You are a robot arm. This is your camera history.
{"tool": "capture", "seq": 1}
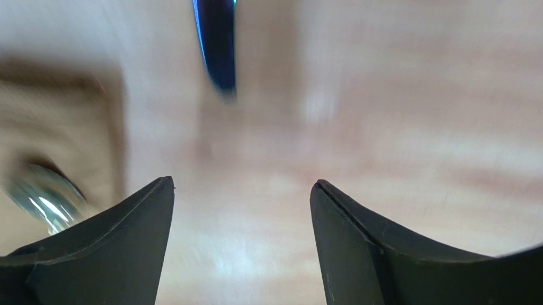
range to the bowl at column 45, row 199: 18.4 cm
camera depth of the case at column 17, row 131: 17.1 cm
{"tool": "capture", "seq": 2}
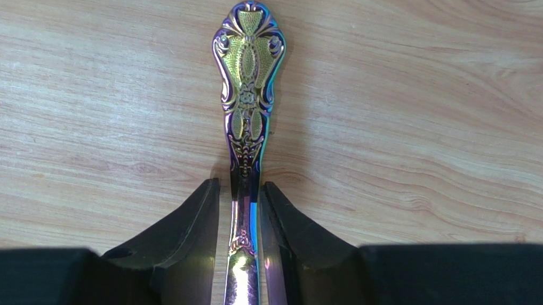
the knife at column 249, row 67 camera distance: 12.5 cm
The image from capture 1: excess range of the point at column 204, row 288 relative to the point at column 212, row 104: 6.9 cm
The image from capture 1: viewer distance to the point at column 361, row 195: 22.3 cm
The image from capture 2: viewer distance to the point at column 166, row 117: 13.7 cm
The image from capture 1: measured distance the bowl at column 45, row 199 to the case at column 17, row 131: 4.1 cm
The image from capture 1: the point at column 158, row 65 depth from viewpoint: 16.5 cm
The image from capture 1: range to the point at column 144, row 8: 15.2 cm
